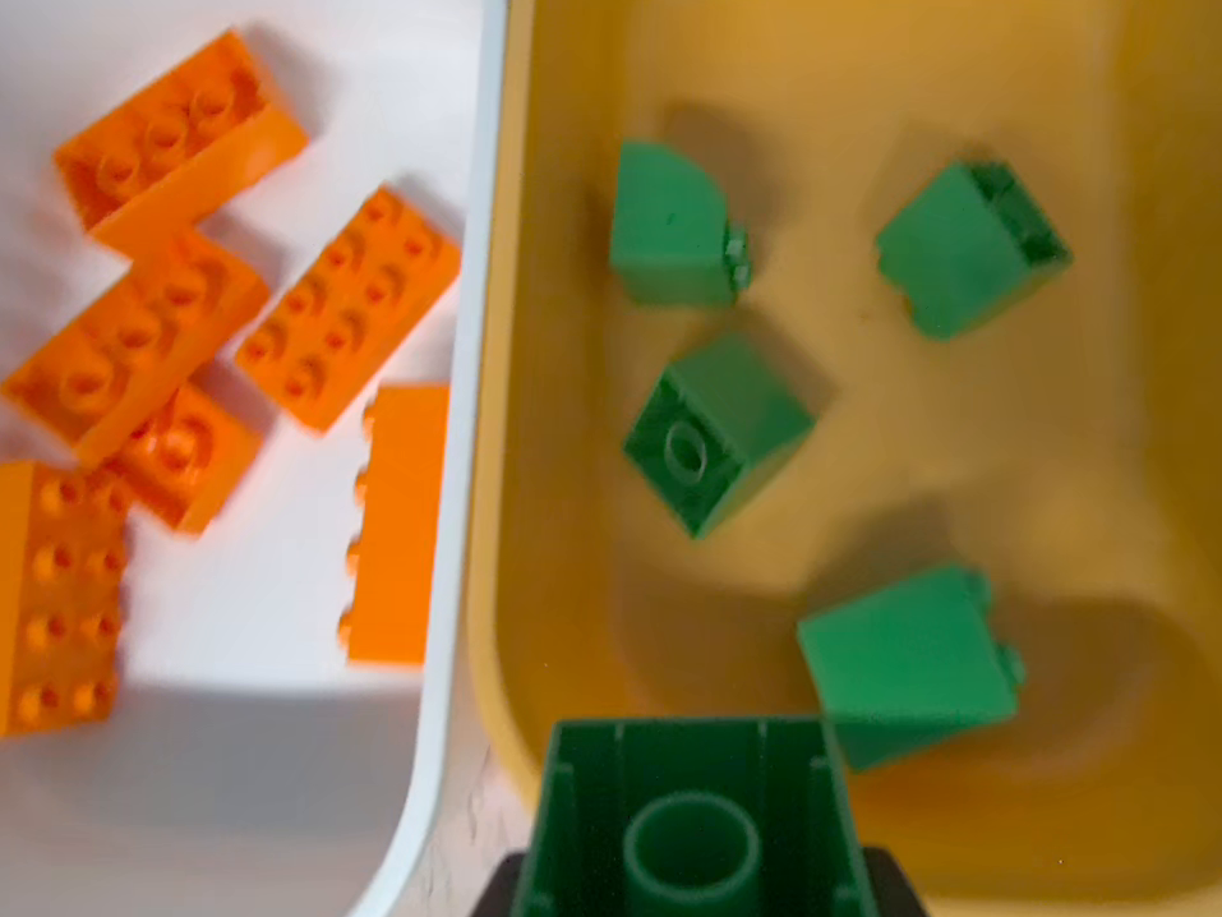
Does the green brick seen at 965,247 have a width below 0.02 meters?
No
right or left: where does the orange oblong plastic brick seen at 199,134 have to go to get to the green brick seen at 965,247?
Right
